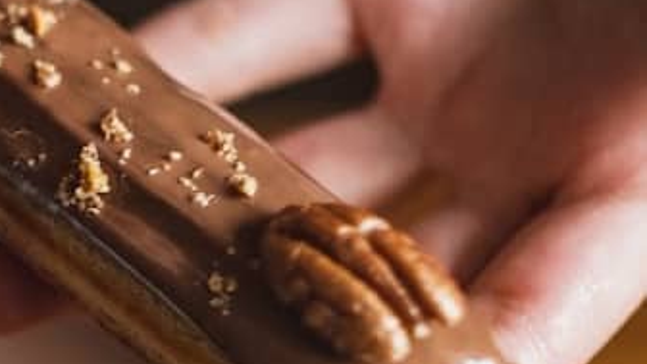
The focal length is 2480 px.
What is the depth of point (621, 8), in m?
0.45
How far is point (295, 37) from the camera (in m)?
0.47
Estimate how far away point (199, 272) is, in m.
0.36
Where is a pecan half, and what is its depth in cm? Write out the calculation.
Pixel: (357, 280)
Edge pixels: (264, 232), (451, 324)
Span in the image = √((451 − 264)² + (324 − 232)²) = 208 px
True span ≈ 2.9 cm
Depth = focal length × true span ÷ span in the image = 2480 × 2.9 ÷ 208 = 34.6 cm
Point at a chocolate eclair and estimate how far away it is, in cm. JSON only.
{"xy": [205, 249], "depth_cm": 35.9}
